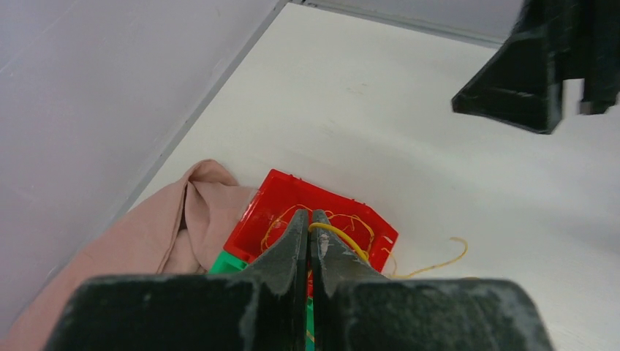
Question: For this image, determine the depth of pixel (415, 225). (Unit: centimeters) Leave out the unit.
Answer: 43.2

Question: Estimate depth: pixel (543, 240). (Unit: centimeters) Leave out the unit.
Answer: 39.8

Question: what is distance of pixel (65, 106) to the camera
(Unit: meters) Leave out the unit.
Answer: 0.412

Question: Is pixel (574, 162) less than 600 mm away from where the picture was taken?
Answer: Yes

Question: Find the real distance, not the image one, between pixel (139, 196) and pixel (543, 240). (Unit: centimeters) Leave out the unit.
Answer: 60.6

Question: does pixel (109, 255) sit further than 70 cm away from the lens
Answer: No

